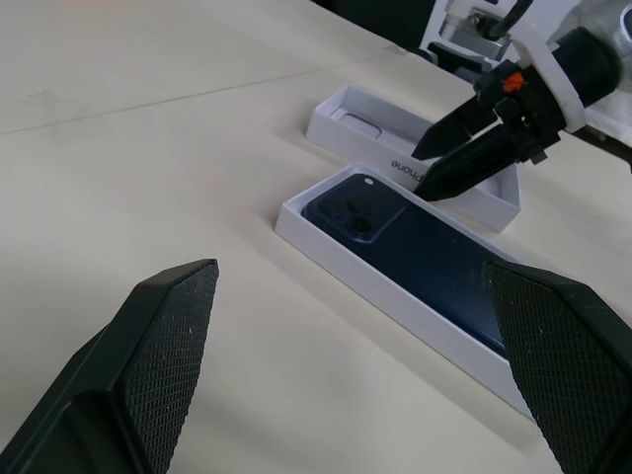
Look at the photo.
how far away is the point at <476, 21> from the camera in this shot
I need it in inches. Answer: I'd estimate 8.9 inches.
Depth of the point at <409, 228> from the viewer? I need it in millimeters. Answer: It's about 231 millimeters away.
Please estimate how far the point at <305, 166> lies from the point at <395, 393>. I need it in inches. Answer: About 6.8 inches, straight-line.
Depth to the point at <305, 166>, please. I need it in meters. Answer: I'd estimate 0.284 meters.
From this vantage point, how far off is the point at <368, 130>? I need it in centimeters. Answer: Around 35.7 centimeters.
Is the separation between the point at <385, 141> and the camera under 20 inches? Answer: Yep
